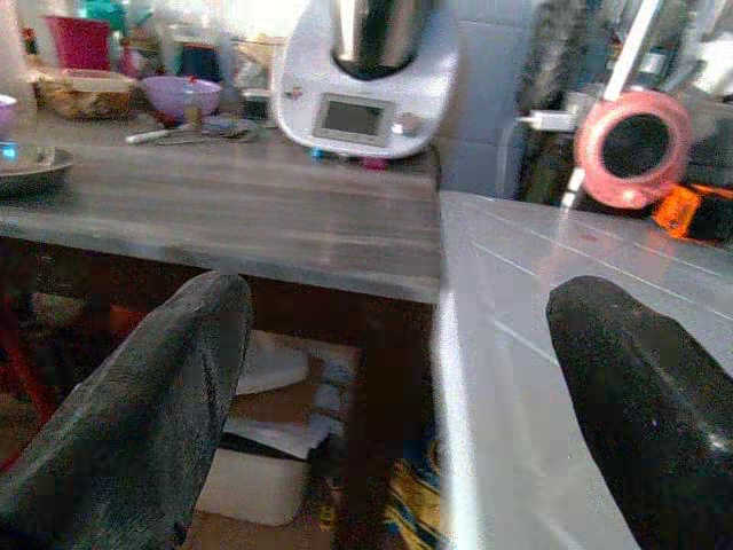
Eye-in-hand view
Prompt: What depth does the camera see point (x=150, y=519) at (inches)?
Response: 2.4

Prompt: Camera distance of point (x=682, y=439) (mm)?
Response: 62

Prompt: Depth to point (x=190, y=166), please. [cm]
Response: 59.4

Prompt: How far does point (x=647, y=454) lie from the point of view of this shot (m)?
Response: 0.068

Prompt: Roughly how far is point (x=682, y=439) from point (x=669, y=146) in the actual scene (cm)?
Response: 63.8

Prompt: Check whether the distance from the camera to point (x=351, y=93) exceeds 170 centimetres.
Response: Nope

